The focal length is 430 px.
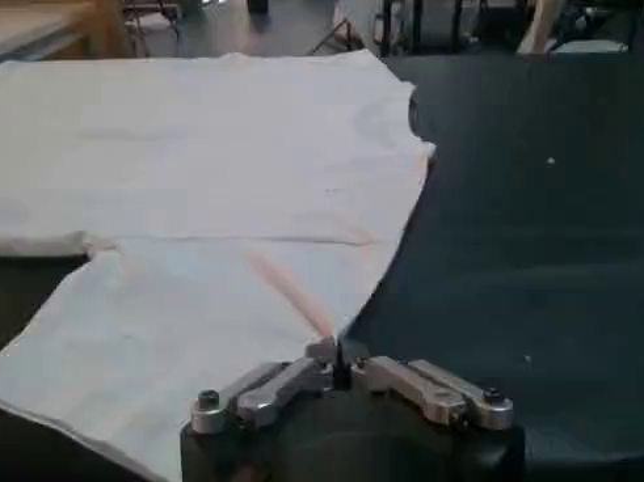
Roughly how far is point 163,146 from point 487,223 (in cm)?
28.5

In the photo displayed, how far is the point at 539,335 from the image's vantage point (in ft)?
0.72

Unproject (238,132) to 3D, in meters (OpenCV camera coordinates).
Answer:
(-0.078, -0.101, 0.399)

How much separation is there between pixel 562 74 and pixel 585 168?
20.1 centimetres

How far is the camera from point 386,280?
10.02 inches

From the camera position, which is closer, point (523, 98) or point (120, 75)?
point (523, 98)

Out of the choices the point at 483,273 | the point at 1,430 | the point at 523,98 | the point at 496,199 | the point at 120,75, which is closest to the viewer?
the point at 1,430

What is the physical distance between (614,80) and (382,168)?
31.3cm

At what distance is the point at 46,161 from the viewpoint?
376 millimetres

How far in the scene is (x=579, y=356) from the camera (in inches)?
8.27

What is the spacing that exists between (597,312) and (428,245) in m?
0.10

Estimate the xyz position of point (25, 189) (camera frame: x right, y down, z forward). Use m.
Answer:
(-0.242, -0.042, 0.343)

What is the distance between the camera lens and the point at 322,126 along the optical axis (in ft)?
1.31

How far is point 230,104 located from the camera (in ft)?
1.46

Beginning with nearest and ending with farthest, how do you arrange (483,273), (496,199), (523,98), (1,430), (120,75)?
(1,430) → (483,273) → (496,199) → (523,98) → (120,75)

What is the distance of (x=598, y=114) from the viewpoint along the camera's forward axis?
40.3 centimetres

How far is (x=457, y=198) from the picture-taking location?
0.31 meters

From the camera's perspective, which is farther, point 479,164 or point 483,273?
point 479,164

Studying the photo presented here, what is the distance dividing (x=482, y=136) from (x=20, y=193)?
39.0 cm

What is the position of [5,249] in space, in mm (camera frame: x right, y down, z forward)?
(-219, 6, 290)

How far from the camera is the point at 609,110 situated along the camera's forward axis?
0.41 meters

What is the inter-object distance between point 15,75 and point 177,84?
0.780 ft
